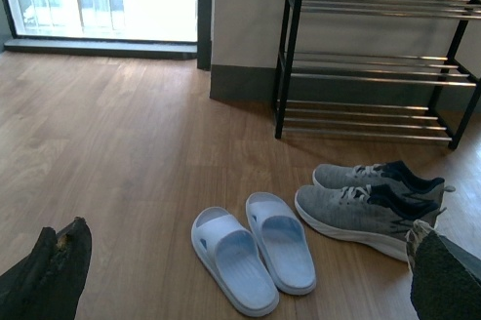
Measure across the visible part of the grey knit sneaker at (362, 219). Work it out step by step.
True size ~ 11.0 cm
Edges: (355, 241), (373, 186)
Apparent size = sqrt((373 - 355)**2 + (241 - 186)**2) = 58 px
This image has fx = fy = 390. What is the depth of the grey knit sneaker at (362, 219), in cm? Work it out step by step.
Distance from the camera = focal length * true size / apparent size = 390 * 11.0 / 58 = 74.0 cm
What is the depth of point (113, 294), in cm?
65.4
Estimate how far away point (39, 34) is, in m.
1.896
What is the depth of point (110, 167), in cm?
93.8
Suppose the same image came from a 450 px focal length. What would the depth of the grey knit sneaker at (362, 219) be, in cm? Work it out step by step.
Distance from the camera = focal length * true size / apparent size = 450 * 11.0 / 58 = 85.3 cm
